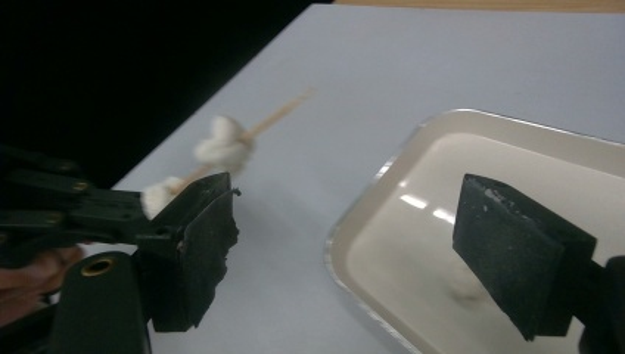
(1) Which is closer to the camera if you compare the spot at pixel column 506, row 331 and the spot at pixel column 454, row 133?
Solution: The spot at pixel column 506, row 331.
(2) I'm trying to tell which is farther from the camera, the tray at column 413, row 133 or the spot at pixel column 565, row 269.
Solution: The tray at column 413, row 133.
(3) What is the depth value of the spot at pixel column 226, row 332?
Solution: Approx. 8.9 in.
